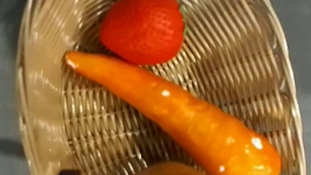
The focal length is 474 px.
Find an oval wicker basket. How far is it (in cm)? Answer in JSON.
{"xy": [42, 95], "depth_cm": 25.2}
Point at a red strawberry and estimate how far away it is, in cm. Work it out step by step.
Position in the image: (144, 26)
Edge pixels: (101, 25), (184, 25)
Apparent size = 184 - 101 = 83 px
Actual size ≈ 4.6 cm
Distance = focal length · actual size / apparent size = 474 · 4.6 / 83 = 26.3 cm
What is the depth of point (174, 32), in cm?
26.2
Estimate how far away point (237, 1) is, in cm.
27.5
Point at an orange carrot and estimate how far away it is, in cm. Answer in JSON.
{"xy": [176, 114], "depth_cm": 27.0}
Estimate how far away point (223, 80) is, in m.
0.306
